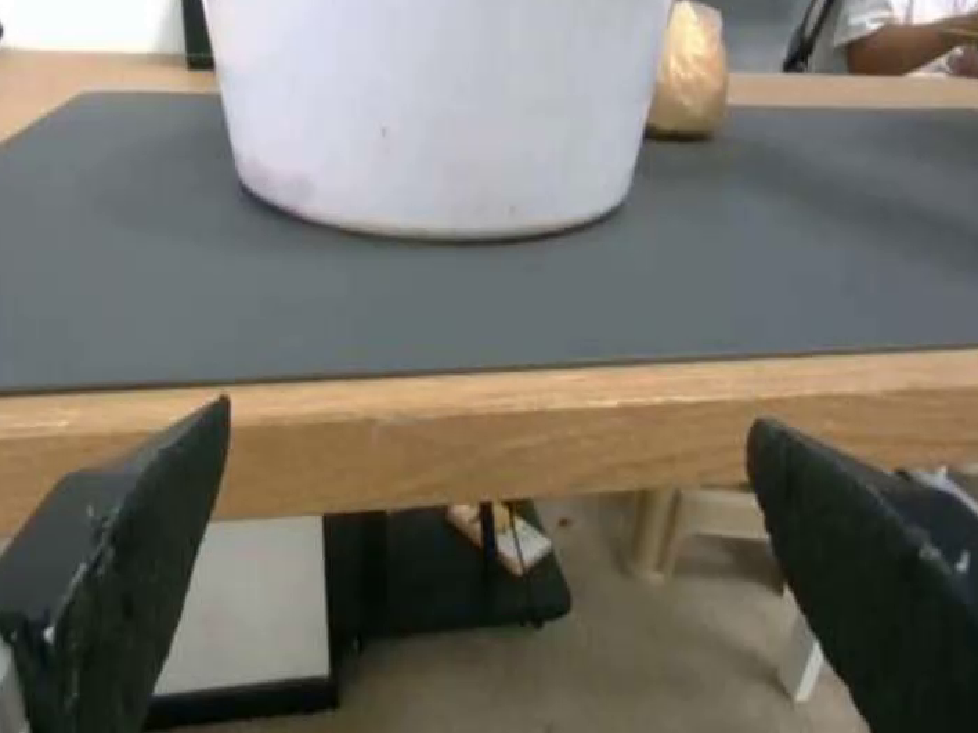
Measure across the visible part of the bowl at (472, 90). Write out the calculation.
Physical size: about 18.6 cm
Endpoints: (220, 90), (652, 90)
Size in the image = 652 - 220 = 432 px
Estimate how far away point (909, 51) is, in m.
1.727
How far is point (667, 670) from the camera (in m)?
1.223
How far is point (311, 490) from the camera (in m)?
0.190
